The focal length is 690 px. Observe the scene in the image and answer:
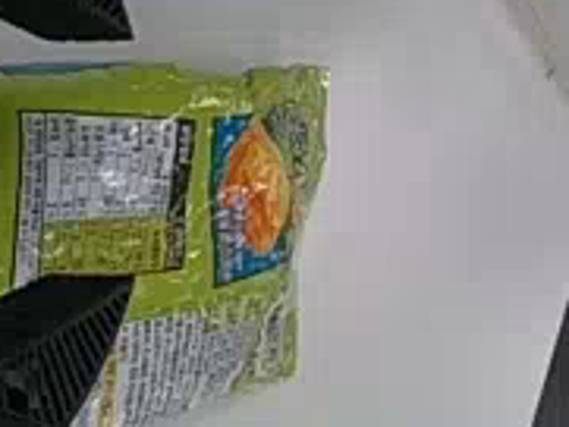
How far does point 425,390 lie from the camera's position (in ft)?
1.53

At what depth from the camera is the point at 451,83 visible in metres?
0.48

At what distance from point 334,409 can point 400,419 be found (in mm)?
63

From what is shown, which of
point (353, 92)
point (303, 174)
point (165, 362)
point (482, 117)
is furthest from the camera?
point (482, 117)

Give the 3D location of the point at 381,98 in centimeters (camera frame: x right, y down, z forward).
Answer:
(6.3, -7.3, 42.8)

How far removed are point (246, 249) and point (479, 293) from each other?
0.24m

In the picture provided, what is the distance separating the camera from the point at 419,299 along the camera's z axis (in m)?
0.46

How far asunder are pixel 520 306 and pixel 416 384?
0.445 ft

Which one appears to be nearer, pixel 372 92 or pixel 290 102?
pixel 290 102

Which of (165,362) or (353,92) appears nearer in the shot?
(165,362)

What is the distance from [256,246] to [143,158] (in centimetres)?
7.4

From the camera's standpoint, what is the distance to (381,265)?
0.43 m

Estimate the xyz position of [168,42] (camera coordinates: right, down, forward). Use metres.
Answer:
(-0.055, -0.082, 0.327)

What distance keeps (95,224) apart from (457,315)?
11.62 inches

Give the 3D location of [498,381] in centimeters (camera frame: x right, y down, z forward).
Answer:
(16.6, 13.0, 52.5)

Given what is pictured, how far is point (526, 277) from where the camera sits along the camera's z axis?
550mm

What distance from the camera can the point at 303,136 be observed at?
35.0cm

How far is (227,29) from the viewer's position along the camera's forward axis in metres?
0.35

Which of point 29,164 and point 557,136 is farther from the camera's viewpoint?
point 557,136

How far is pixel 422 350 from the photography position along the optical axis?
464 mm

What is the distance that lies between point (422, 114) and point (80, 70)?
0.819 ft

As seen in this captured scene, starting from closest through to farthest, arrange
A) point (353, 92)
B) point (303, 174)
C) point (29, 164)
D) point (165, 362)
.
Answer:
point (29, 164), point (165, 362), point (303, 174), point (353, 92)

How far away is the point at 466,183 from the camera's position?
0.49 m
